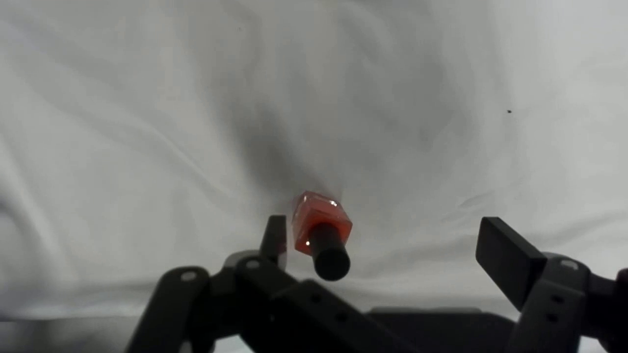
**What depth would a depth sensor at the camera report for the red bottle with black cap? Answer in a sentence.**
From the lens, the red bottle with black cap is about 7.5 in away.

